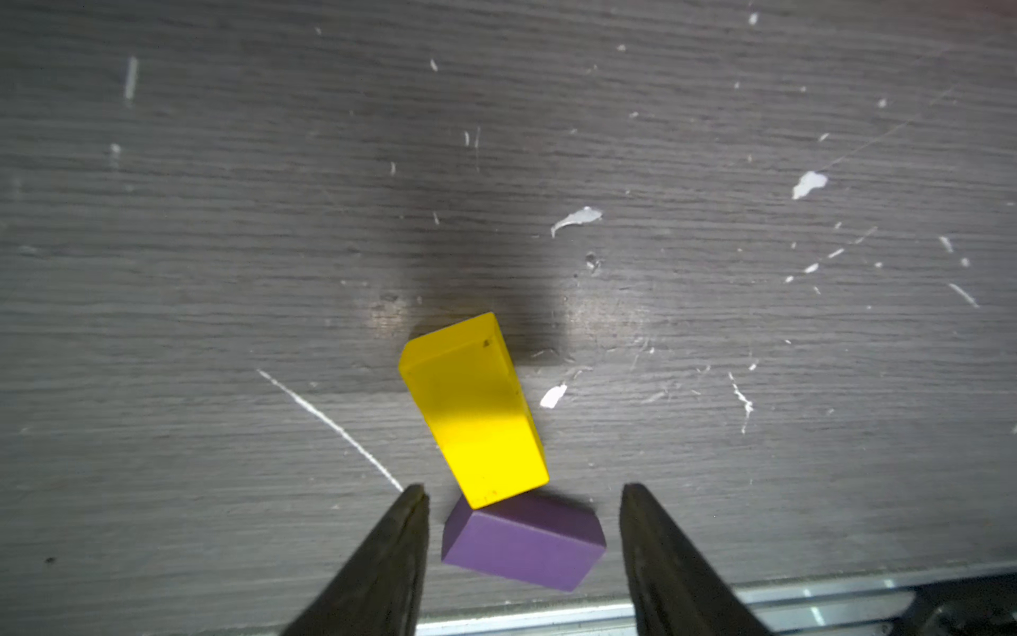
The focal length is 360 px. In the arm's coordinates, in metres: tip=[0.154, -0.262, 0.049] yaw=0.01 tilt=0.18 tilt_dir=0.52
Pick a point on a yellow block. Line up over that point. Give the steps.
Yellow block: at (457, 369)
Spot straight below the gripper: (506, 446)
Gap right in the picture ~ -0.014 m
Gap up in the picture ~ 0.028 m
Picture right, in the arm's axes = (cos(yaw), sin(yaw)) = (cos(0.01), sin(0.01)) = (1.000, 0.010)
Picture up, in the arm's axes = (-sin(yaw), cos(yaw)) = (-0.010, 1.000)
Move = gap right * picture right + gap up * picture up = -0.014 * (1.000, 0.010) + 0.028 * (-0.010, 1.000) = (-0.014, 0.028) m
Target = tip + move = (0.154, -0.262) + (-0.014, 0.028) = (0.140, -0.234) m
Length of the move = sqrt((-0.014)**2 + 0.028**2) = 0.031 m
Lined up to begin with (within 0.02 m)? 0.031 >= 0.02, so no
